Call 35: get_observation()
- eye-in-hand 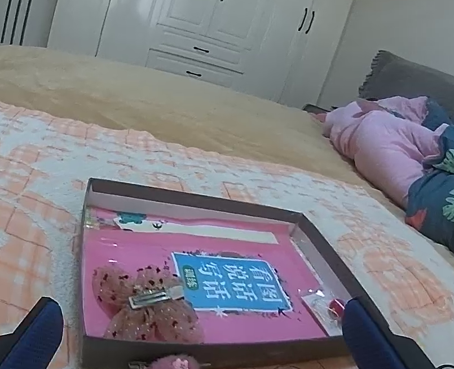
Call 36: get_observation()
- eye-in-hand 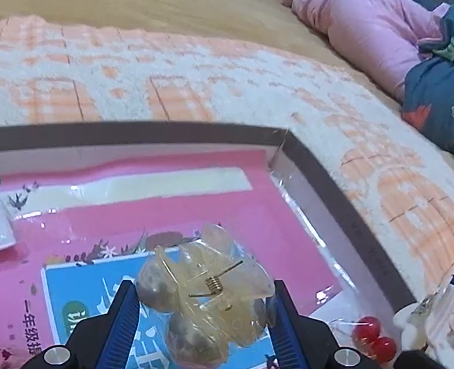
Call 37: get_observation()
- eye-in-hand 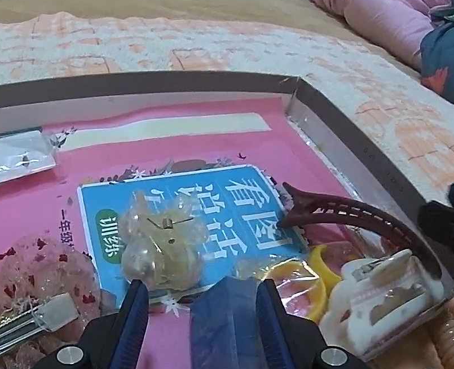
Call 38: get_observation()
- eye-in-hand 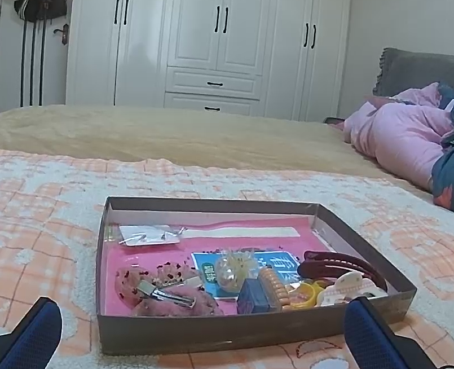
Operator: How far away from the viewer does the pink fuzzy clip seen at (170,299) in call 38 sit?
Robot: 243 millimeters.
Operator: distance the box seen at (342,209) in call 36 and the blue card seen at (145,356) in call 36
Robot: 173 millimeters.
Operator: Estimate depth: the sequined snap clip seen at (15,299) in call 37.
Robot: 105 millimeters.
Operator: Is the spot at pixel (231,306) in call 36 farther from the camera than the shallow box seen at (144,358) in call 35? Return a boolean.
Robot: False
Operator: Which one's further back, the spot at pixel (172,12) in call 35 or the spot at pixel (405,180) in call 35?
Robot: The spot at pixel (172,12) in call 35.
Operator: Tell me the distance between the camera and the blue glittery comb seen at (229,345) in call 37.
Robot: 111 millimeters.
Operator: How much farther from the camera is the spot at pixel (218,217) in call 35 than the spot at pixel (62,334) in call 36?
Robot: 318 millimeters.
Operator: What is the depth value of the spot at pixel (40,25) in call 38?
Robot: 2662 millimeters.
